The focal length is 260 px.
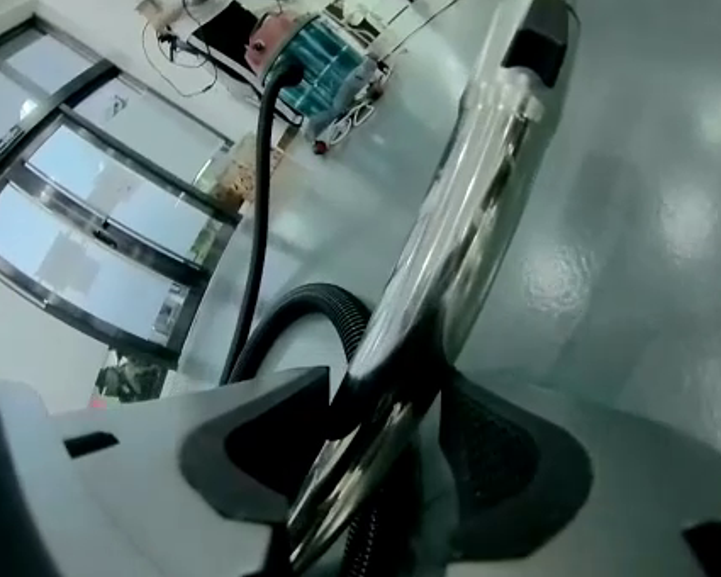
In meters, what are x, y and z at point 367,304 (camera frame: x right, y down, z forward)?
(0.008, 0.019, 0.303)

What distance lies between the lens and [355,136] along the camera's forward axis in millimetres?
642

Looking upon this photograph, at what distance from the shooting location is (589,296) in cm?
12.0

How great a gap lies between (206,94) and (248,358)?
3551 millimetres

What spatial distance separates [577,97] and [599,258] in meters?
0.174

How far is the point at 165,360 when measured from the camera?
2042mm

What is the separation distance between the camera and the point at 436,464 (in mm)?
163

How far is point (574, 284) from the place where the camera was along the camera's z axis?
0.129m

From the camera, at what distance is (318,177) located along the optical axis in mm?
755

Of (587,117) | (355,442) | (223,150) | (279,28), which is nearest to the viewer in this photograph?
(355,442)

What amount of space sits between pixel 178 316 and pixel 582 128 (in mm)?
2876

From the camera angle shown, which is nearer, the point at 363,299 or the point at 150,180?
the point at 363,299

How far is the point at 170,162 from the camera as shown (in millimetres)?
2357

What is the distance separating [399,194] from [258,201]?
413 millimetres

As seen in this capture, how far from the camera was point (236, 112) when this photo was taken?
104.38 inches

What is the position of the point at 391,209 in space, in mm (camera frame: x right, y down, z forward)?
(41, -108, 338)

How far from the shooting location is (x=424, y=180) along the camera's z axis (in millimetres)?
304

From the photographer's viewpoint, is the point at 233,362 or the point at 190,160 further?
the point at 190,160

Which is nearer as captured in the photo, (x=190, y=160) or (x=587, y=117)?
(x=587, y=117)

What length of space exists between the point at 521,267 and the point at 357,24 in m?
7.428

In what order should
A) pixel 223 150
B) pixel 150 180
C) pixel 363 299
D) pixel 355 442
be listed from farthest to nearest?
pixel 223 150 > pixel 150 180 > pixel 363 299 > pixel 355 442

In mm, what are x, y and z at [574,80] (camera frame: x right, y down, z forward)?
(216, -205, 156)

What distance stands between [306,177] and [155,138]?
9.305ft
